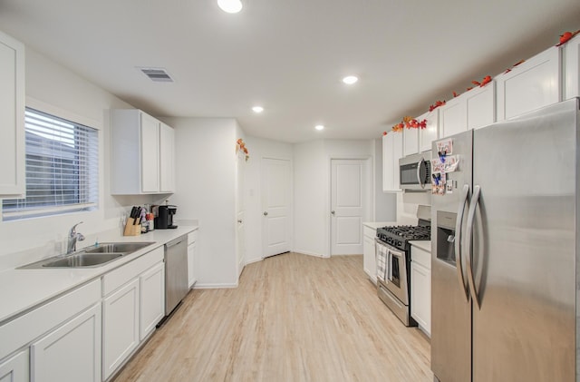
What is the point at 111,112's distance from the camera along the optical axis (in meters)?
2.64

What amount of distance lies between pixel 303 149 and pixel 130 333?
14.3ft

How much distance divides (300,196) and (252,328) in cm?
328

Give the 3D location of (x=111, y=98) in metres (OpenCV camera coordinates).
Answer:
(-1.98, -1.03, 2.68)

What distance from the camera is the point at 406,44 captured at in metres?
1.71

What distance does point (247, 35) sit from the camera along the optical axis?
1619 mm

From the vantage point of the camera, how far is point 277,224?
531 cm

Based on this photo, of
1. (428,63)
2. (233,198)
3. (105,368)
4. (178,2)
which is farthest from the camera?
(233,198)

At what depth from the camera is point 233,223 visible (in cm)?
354

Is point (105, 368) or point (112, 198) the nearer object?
point (105, 368)

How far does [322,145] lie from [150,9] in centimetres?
401

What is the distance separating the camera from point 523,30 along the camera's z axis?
155cm

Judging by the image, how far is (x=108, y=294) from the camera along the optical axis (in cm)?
171

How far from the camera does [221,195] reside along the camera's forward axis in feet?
11.5

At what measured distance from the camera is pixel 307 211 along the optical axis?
5.36 m

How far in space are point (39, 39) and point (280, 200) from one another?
418cm

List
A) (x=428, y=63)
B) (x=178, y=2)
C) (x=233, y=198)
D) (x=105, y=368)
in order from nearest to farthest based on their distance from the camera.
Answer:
1. (x=178, y=2)
2. (x=105, y=368)
3. (x=428, y=63)
4. (x=233, y=198)

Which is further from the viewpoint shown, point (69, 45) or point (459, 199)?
point (69, 45)

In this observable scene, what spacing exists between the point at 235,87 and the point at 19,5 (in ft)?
4.82

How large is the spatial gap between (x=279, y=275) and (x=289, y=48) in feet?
11.1

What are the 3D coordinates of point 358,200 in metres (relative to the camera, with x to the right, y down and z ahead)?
(1.49, 0.20, 5.25)

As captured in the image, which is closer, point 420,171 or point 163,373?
point 163,373

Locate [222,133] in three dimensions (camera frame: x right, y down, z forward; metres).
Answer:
(-0.98, -0.83, 3.51)
